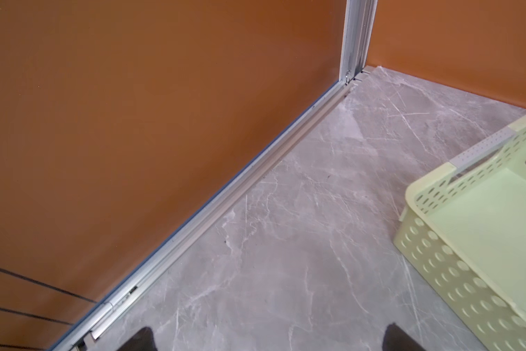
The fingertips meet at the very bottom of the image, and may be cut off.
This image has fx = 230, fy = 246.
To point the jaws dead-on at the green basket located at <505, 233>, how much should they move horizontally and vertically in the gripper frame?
The alignment correction needed for the green basket located at <505, 233> in the gripper's own frame is 26.5 centimetres right and 5.7 centimetres down.

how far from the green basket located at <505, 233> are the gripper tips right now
The green basket located at <505, 233> is 31.4 centimetres away.

